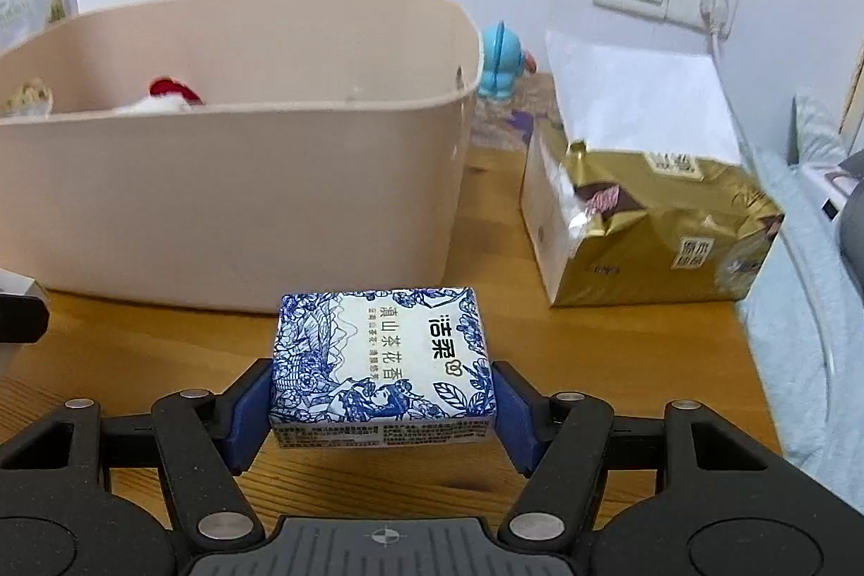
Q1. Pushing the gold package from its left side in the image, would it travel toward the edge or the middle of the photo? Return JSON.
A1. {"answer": "the edge"}

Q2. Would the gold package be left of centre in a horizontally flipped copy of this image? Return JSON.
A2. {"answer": "yes"}

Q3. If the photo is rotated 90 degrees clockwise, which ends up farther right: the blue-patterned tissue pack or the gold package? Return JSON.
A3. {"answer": "the gold package"}

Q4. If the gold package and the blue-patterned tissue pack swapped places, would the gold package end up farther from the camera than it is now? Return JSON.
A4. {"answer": "no"}

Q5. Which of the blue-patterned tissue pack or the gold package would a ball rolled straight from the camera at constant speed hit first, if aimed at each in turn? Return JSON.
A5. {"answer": "the blue-patterned tissue pack"}

